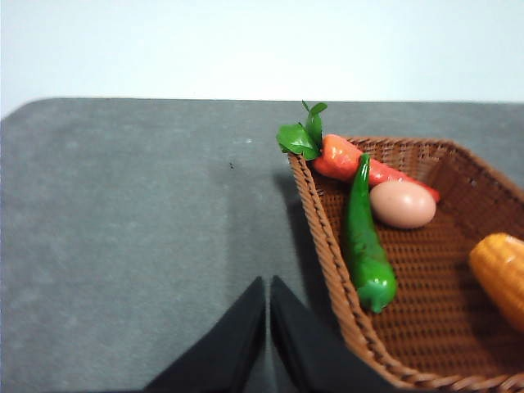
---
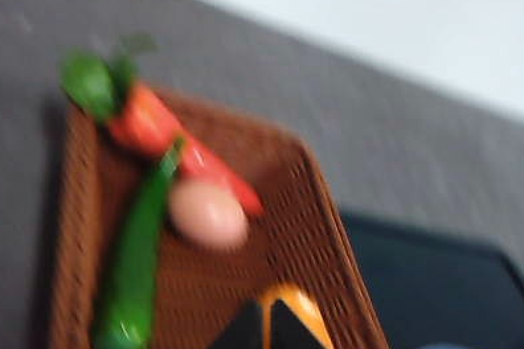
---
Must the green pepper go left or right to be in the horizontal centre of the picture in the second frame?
right
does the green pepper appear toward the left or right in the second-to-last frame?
right
